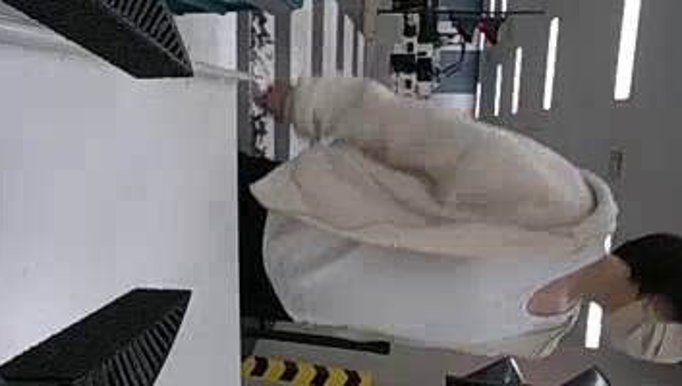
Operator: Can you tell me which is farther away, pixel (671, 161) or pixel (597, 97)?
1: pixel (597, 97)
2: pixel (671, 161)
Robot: 1: pixel (597, 97)
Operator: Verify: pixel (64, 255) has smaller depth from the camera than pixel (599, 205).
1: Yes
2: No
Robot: 1: Yes
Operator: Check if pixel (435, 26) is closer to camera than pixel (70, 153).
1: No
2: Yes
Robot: 1: No
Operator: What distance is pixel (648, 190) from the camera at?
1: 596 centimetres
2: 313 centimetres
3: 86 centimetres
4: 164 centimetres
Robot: 2: 313 centimetres
